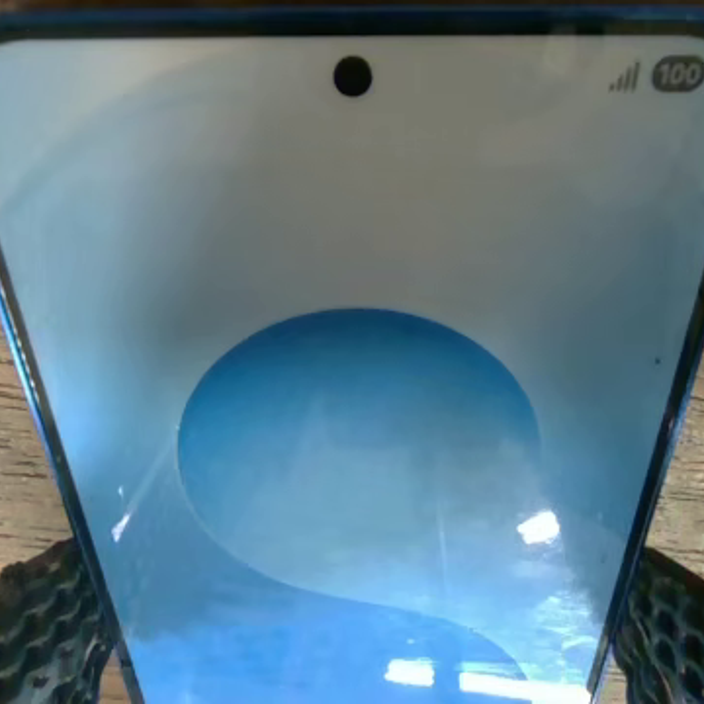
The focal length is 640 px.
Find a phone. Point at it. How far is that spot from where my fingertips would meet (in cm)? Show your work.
Where the fingertips would meet: pixel (368, 578), depth ~ 9.5 cm
Phone: pixel (358, 223), depth ~ 6.5 cm
Forward = object depth - fingertip depth = 6.5 - 9.5 = -3.0 cm
Right of the fingertips ~ -0.1 cm
Down from the fingertips ~ -4.7 cm
Distance = sqrt(forward**2 + right**2 + down**2) = sqrt((-3.0)**2 + (-0.1)**2 + (-4.7)**2) = 5.6 cm
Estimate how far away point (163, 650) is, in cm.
9.1
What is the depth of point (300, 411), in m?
0.074
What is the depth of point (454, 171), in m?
0.062
